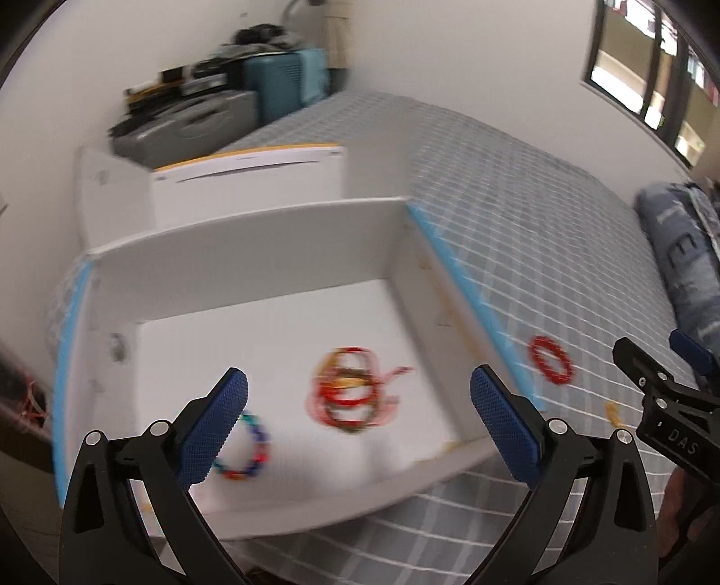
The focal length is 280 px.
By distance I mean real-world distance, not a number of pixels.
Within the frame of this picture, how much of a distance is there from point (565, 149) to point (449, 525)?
1.249 meters

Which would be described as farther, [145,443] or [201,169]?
[201,169]

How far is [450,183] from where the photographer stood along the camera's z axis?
59.6 centimetres

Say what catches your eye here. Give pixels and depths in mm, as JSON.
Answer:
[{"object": "white box", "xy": [252, 234], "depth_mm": 238}]

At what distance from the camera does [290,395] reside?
248 millimetres

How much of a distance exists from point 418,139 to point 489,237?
46.5 cm

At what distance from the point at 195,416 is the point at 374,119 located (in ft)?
3.191

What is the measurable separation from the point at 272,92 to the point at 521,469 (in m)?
1.029

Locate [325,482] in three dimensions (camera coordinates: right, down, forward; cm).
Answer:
(-2.9, 16.4, 20.2)

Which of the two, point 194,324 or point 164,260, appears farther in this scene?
point 194,324

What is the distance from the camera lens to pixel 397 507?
0.193m

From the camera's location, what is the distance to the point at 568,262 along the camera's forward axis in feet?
1.549

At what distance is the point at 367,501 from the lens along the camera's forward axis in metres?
0.124

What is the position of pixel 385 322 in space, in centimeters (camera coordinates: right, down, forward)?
(3.2, 3.0, 31.3)

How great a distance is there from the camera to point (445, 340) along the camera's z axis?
244 millimetres

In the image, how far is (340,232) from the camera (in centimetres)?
27.1

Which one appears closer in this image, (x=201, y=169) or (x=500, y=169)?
(x=201, y=169)

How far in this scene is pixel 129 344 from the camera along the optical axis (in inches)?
8.96
